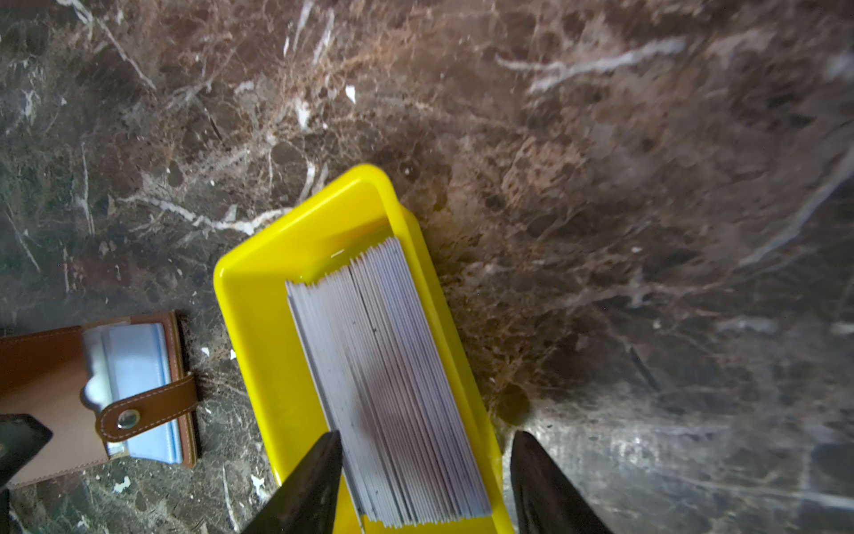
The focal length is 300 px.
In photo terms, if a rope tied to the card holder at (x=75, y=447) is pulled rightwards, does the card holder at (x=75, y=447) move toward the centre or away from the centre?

Toward the centre.

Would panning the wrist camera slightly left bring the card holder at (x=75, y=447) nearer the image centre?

Yes.

